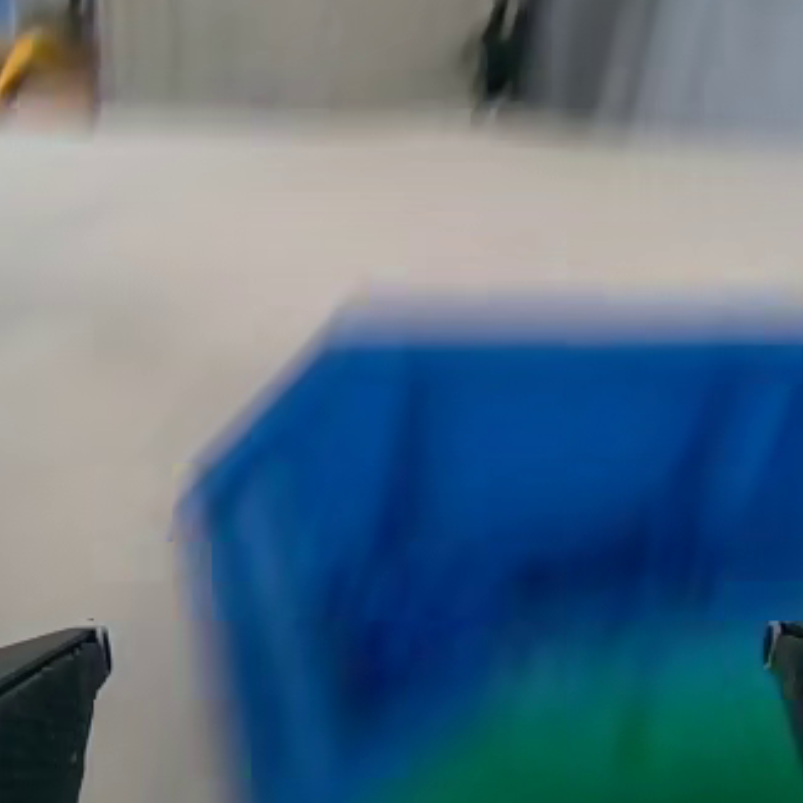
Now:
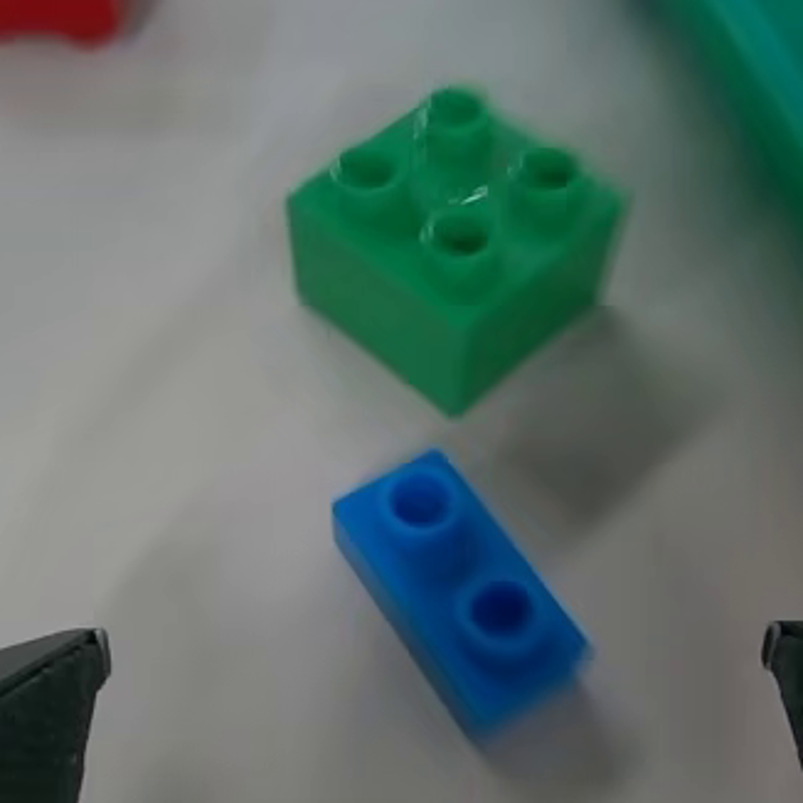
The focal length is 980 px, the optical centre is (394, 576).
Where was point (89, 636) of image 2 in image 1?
on the gripper
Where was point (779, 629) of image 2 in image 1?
on the gripper
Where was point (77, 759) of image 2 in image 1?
on the gripper
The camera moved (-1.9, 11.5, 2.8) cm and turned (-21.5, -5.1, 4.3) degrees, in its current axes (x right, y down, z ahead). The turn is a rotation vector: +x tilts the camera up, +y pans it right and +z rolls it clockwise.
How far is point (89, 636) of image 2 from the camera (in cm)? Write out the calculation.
In image 1: it moves with the camera, so can't triangulate
Estimated depth ≈ 10.0 cm
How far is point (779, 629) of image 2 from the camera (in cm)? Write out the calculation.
In image 1: it moves with the camera, so can't triangulate
Estimated depth ≈ 10.2 cm
